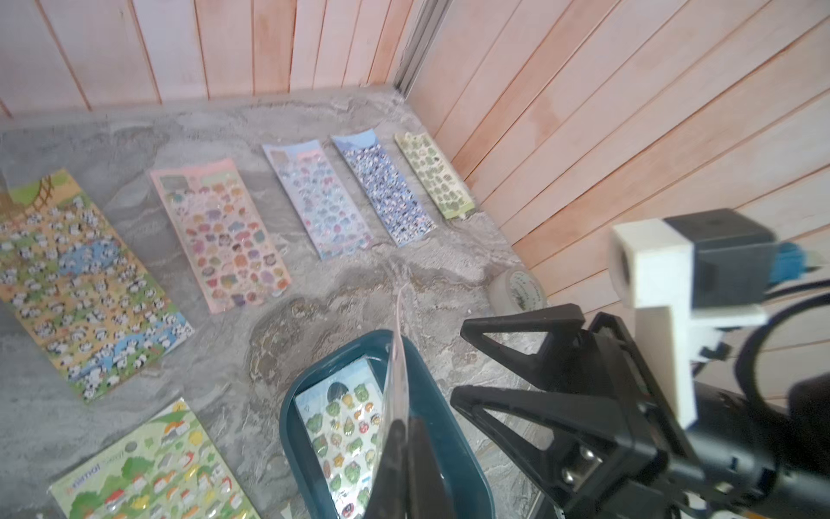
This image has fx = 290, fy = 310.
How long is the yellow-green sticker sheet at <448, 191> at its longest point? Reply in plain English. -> 197 mm or so.
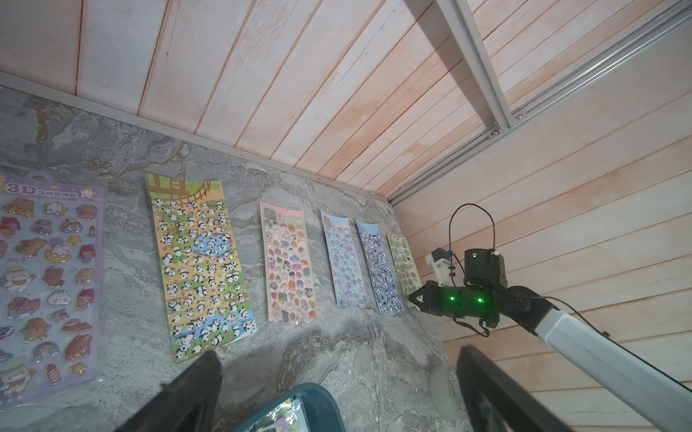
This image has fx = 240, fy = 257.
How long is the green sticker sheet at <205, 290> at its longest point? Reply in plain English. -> 212 mm or so.
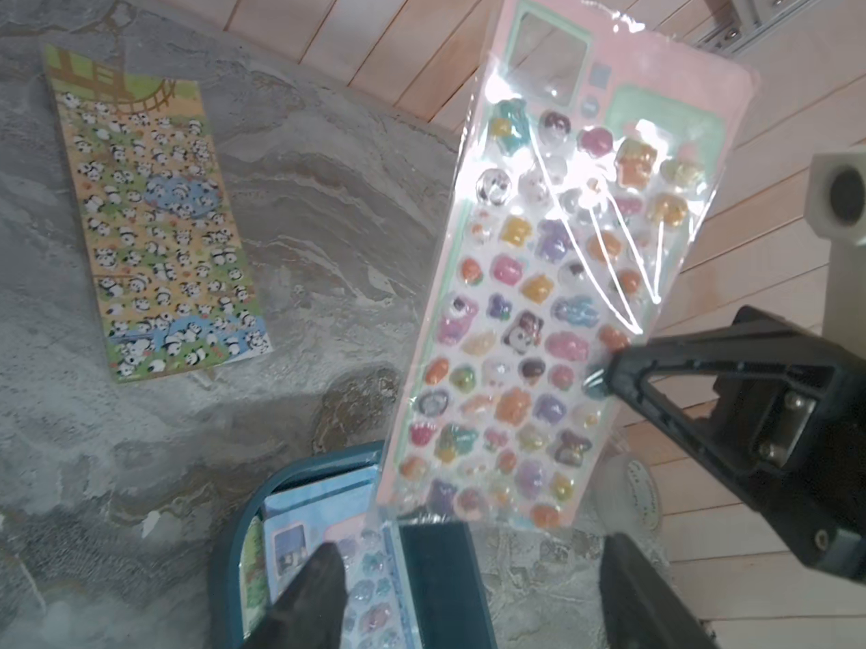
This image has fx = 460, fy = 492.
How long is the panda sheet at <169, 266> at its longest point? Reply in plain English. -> 215 mm or so.
